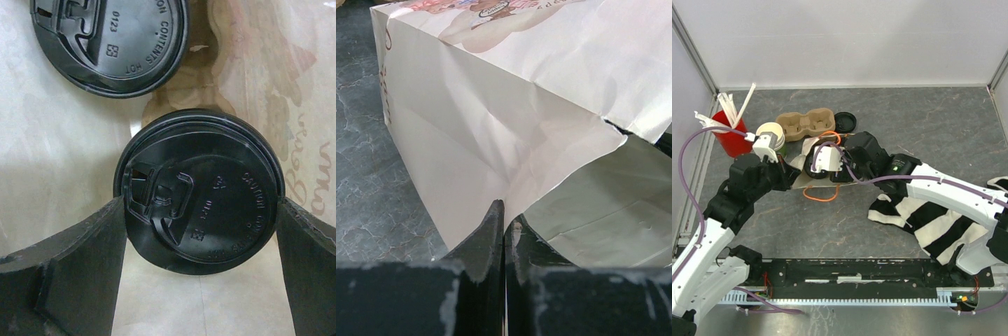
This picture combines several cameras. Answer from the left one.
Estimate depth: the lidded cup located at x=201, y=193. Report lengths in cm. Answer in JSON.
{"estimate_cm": 14.3}

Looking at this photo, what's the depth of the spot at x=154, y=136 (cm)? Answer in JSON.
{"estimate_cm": 14.3}

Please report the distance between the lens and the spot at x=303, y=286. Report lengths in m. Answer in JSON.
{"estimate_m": 0.100}

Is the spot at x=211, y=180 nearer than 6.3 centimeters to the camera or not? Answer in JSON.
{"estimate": false}

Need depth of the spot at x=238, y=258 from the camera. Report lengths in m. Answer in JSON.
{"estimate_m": 0.149}

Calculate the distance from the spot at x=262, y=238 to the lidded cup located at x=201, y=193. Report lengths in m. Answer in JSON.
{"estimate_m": 0.039}

